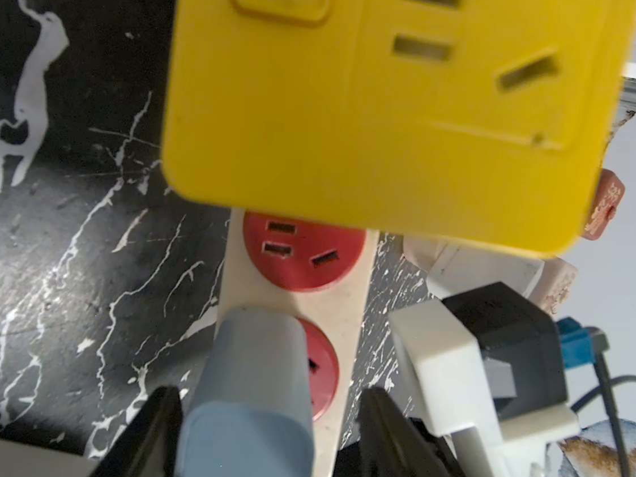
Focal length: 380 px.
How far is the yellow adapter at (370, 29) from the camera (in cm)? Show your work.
True size ≈ 6.2 cm
Edge pixels: (176, 5), (627, 61)
Size in the image = √((627 - 176)² + (61 - 5)²) = 454 px
Depth = focal length × true size / size in the image = 380 × 6.2 / 454 = 5.2 cm
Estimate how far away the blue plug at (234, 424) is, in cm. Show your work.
True size ≈ 2.5 cm
Edge pixels: (183, 419), (313, 434)
Size in the image = √((313 - 183)² + (434 - 419)²) = 131 px
Depth = focal length × true size / size in the image = 380 × 2.5 / 131 = 7.3 cm
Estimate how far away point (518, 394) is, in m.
0.117
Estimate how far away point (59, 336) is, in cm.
13.7
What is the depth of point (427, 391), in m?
0.114
